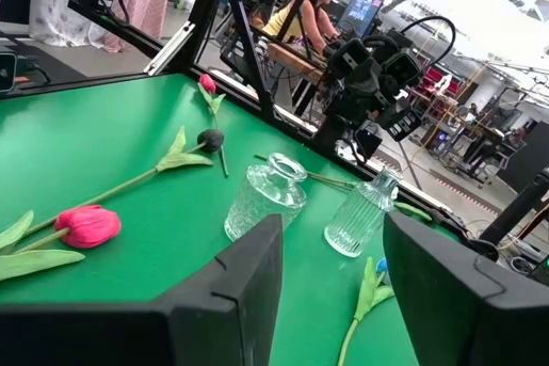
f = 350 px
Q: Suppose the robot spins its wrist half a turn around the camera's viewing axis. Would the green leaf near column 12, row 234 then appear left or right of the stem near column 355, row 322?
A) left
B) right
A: B
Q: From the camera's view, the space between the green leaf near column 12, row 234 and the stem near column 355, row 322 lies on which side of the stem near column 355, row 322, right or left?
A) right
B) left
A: B
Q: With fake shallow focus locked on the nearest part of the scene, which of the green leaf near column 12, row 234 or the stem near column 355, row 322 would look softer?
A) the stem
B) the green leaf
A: A
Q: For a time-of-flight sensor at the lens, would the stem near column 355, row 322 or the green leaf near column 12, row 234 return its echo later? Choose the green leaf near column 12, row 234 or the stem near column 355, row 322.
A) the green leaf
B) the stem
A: B
